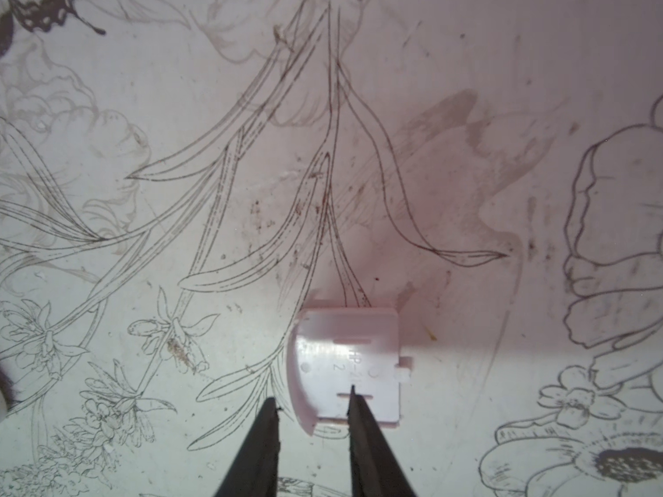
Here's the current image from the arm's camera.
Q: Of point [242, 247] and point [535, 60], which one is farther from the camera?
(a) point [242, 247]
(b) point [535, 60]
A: a
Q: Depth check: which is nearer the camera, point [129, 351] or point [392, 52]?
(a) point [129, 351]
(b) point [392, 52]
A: b
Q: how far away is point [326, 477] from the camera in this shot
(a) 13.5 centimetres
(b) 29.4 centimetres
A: a
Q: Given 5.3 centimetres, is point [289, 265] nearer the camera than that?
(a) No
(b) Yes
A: a
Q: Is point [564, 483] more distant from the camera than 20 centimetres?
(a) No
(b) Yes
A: a
